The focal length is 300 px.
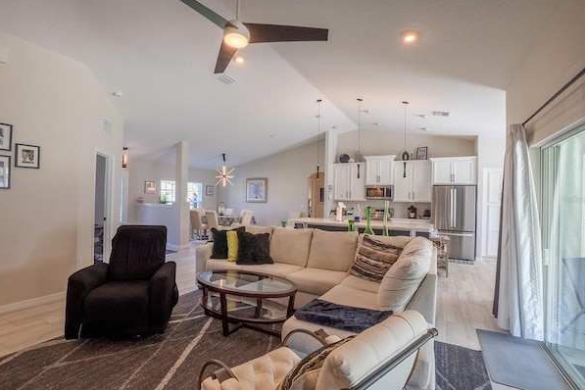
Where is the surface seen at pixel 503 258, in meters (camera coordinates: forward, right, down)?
(3.25, 2.27, 0.68)

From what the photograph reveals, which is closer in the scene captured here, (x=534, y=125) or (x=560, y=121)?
(x=560, y=121)

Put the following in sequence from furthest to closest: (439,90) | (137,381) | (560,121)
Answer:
1. (439,90)
2. (560,121)
3. (137,381)

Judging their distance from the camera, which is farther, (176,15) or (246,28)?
(176,15)

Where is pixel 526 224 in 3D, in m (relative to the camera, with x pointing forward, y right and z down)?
(3.01, 2.33, 0.30)

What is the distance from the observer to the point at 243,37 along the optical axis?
228cm

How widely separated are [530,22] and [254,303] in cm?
374

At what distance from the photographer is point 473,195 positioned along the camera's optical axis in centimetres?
660

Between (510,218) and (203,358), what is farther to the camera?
(510,218)

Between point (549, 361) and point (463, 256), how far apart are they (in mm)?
4341

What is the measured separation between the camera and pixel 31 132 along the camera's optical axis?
343cm

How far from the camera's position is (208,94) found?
208 inches

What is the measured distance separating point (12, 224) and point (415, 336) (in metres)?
4.19

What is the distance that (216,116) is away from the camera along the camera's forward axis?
6.31 metres

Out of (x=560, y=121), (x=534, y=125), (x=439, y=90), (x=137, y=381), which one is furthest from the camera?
(x=439, y=90)

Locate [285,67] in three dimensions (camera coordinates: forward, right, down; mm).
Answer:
(4560, -109, -1946)

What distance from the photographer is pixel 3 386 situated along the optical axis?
6.30 ft

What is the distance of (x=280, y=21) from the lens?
10.2 ft

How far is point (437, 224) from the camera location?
22.5 ft

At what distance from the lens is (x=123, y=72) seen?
13.7 feet

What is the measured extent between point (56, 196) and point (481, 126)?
282 inches

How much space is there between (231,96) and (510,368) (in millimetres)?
5287

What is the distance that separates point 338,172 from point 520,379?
6.41m
